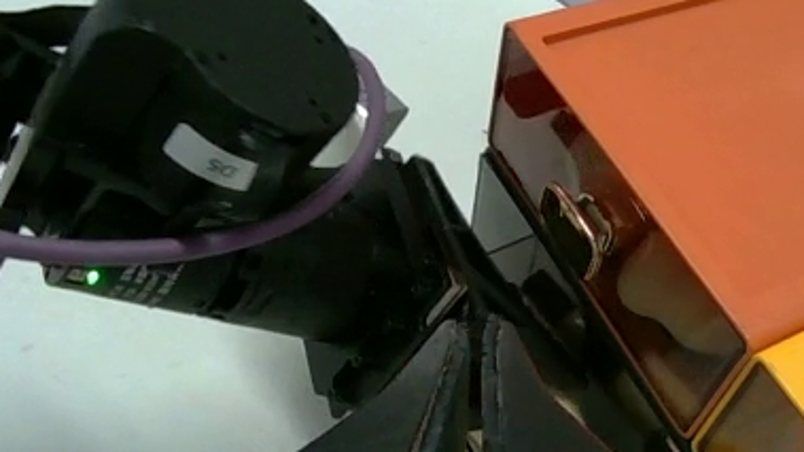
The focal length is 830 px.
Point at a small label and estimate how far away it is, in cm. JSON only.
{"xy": [187, 147], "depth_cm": 22.8}
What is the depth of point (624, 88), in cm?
31.9
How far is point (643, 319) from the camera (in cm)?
30.7
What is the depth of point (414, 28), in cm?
68.3
